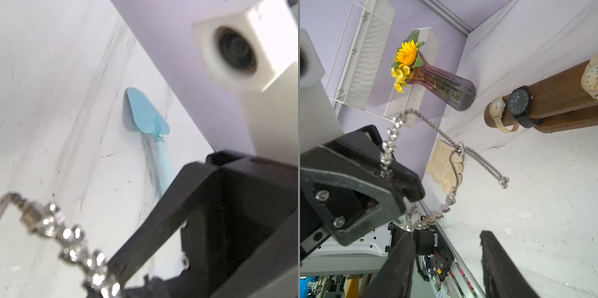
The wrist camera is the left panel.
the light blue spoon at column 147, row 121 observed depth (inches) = 21
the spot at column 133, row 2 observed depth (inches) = 26
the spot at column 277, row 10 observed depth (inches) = 5
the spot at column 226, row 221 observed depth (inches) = 7
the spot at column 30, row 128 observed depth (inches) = 16
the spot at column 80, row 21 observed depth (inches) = 21
